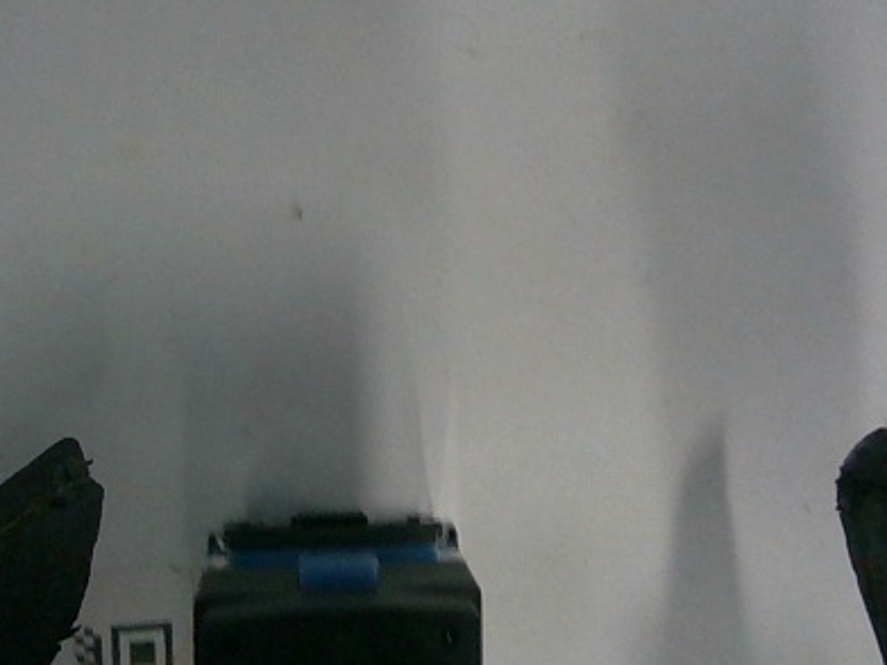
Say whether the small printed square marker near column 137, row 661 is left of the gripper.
Yes
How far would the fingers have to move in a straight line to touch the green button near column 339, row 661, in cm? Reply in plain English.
The gap is 2.4 centimeters.
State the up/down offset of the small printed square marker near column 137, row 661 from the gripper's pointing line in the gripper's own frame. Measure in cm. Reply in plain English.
3.1 centimeters down.
